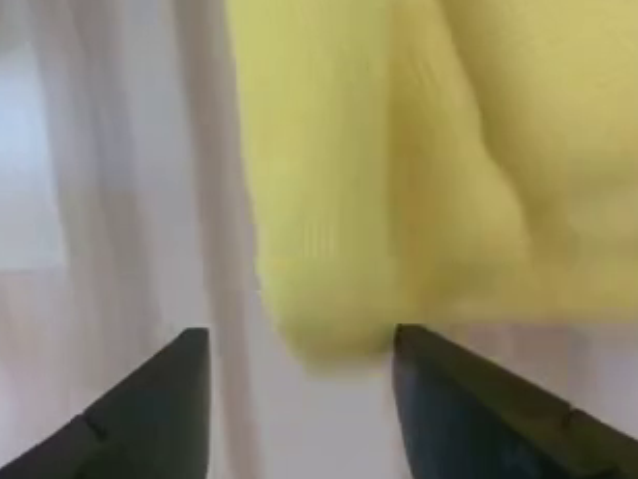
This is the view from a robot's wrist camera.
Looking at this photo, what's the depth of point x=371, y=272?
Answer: 0.120 m
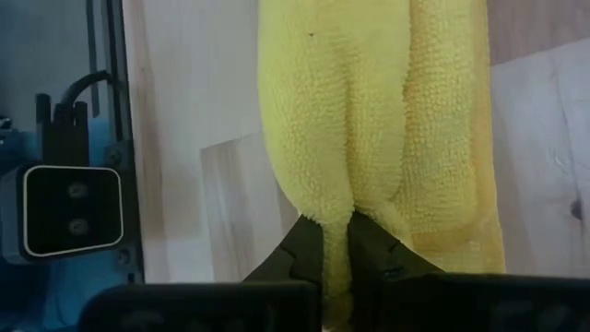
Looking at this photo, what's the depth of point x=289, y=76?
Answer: 0.087 m
